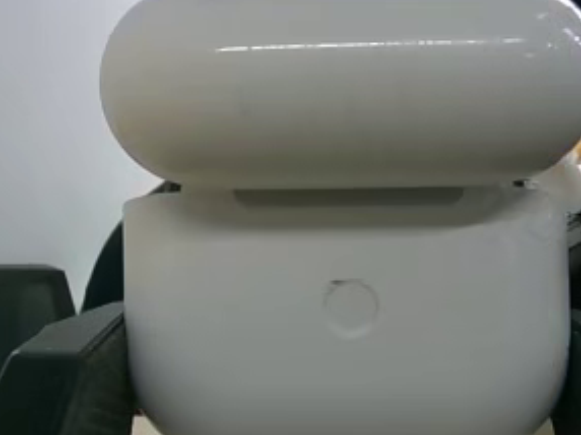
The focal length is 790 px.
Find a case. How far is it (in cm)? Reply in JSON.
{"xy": [350, 218], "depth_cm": 8.6}
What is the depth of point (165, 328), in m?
0.088
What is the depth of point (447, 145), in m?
0.079
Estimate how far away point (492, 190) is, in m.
0.087
